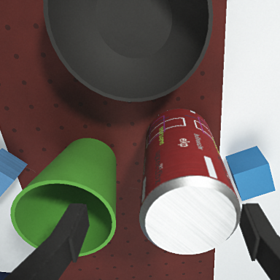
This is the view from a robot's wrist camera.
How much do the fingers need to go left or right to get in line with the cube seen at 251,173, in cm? right by 8.4
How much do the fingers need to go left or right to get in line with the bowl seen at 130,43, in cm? left by 2.9
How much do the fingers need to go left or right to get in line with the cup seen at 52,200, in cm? left by 10.6
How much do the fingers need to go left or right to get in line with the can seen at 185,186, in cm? right by 1.2
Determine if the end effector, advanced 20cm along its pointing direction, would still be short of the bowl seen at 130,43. No
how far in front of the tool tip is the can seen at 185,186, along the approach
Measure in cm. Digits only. 0.7
